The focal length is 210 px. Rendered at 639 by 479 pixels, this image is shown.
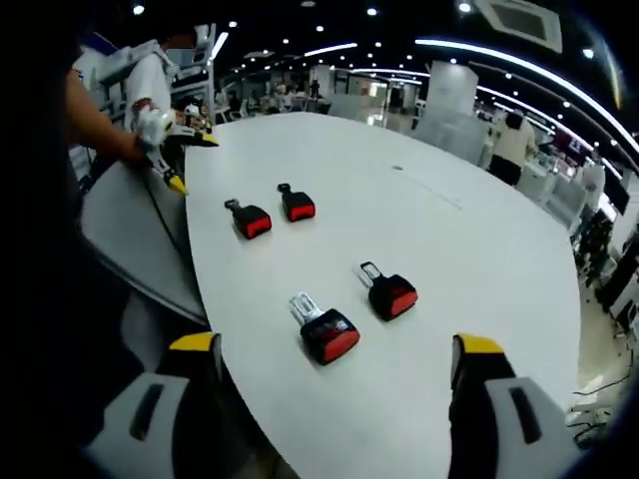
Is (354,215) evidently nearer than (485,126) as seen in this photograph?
Yes

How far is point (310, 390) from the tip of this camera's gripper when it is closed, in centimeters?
10.1

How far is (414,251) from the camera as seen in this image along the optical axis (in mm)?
329

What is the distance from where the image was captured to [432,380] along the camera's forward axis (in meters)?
0.18

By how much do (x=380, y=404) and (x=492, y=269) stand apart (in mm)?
311

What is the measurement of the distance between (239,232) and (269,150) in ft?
1.53

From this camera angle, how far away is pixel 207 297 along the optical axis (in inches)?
9.77

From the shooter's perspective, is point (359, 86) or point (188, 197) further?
point (359, 86)

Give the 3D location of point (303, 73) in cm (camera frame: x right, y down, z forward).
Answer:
(-58.4, -436.5, 405.0)

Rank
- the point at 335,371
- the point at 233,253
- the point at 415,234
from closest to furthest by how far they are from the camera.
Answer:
1. the point at 335,371
2. the point at 233,253
3. the point at 415,234

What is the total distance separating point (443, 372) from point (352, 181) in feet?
1.48

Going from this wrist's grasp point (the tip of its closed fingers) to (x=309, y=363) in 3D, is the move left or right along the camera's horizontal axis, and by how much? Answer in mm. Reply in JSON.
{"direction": "left", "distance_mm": 22}

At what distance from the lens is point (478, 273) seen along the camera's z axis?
295mm

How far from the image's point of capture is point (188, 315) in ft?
0.74

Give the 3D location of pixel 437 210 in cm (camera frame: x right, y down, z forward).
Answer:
(25.7, -8.0, 43.4)

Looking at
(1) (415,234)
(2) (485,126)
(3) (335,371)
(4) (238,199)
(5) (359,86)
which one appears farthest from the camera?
(5) (359,86)

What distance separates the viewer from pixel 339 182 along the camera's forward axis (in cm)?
49.8

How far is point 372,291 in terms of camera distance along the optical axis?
9.74 inches

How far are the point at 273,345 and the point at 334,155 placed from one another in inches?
23.85

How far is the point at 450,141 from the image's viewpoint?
3.174 feet

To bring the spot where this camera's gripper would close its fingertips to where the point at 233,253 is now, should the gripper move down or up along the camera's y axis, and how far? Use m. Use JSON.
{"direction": "up", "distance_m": 0.047}

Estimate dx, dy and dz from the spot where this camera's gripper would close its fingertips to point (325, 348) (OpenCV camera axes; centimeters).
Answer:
(-0.4, 3.8, 6.0)

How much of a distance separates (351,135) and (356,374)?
95.7cm

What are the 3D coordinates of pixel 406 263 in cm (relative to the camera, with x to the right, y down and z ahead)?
(12.5, 3.0, 30.9)

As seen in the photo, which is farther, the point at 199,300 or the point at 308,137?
the point at 308,137

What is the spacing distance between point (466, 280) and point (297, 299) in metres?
0.27

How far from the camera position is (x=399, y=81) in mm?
3773
